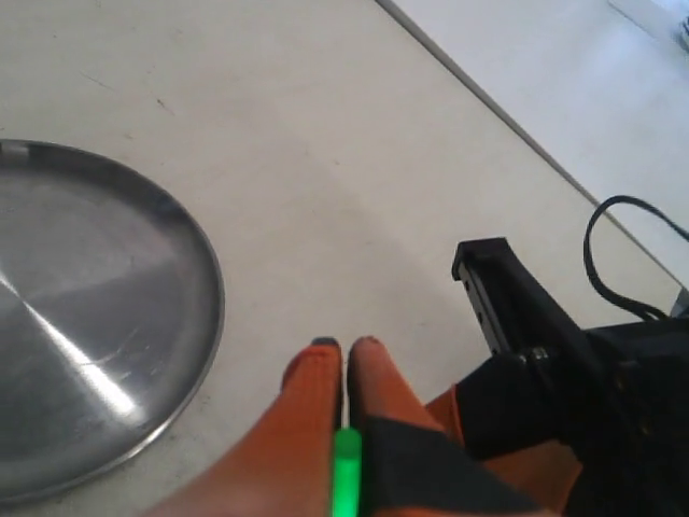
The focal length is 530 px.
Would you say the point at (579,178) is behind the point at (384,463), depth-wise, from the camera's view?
Yes.
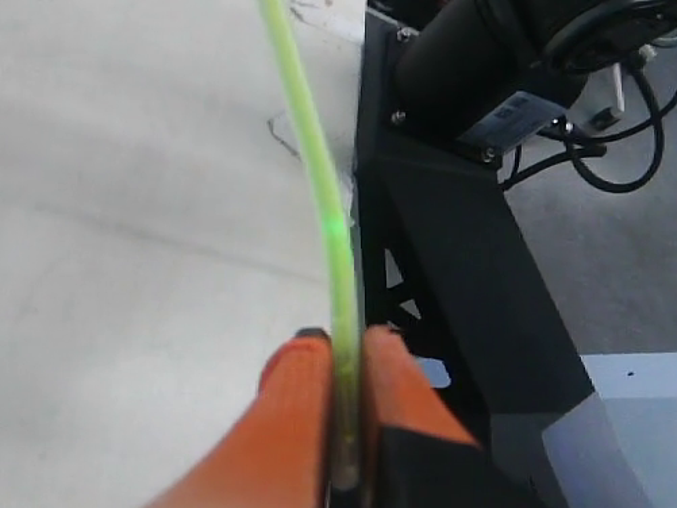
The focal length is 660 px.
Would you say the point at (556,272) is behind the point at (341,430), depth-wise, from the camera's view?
Yes.
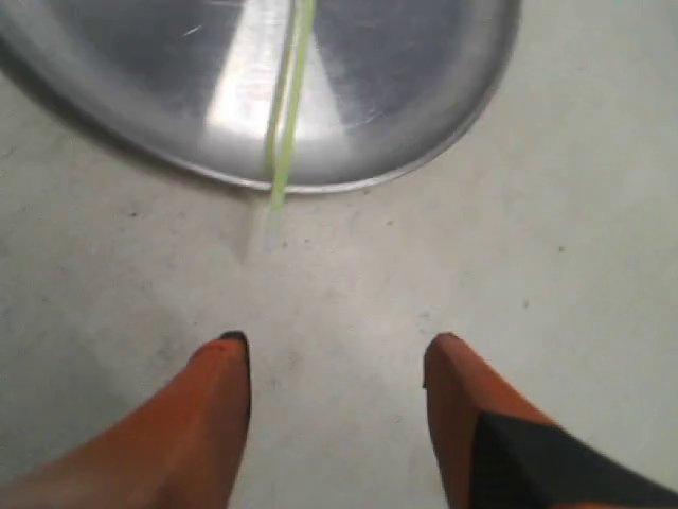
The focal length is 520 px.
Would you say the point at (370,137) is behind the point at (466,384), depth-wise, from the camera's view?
Yes.
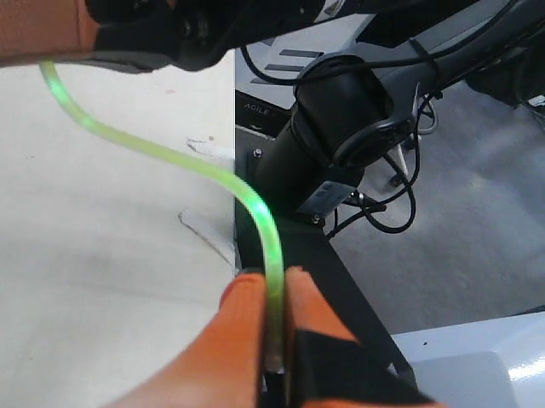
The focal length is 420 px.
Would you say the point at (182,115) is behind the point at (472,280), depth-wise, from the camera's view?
No.
